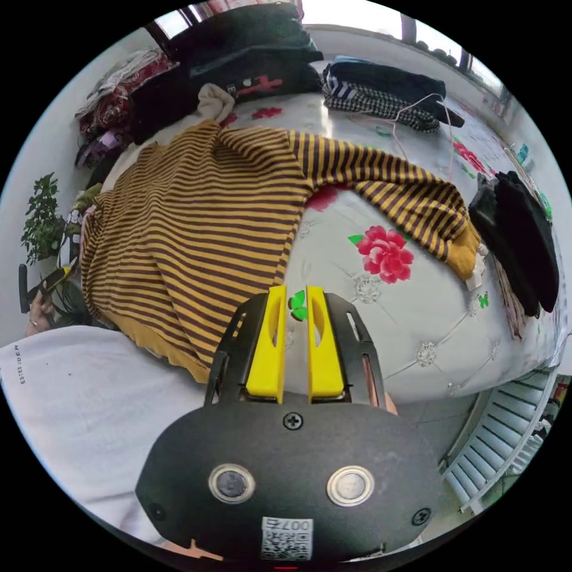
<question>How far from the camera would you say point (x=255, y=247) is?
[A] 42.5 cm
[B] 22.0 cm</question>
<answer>[B] 22.0 cm</answer>
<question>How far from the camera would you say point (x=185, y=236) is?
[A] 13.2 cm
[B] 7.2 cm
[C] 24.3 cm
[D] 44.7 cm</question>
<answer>[C] 24.3 cm</answer>
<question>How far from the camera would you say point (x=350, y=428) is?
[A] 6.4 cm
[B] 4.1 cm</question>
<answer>[B] 4.1 cm</answer>
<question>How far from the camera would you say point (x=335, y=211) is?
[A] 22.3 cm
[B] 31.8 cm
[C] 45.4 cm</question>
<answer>[A] 22.3 cm</answer>
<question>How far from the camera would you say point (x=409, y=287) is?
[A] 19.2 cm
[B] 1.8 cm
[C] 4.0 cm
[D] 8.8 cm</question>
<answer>[A] 19.2 cm</answer>
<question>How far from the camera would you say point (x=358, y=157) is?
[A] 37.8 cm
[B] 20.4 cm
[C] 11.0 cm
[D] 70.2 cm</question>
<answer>[B] 20.4 cm</answer>
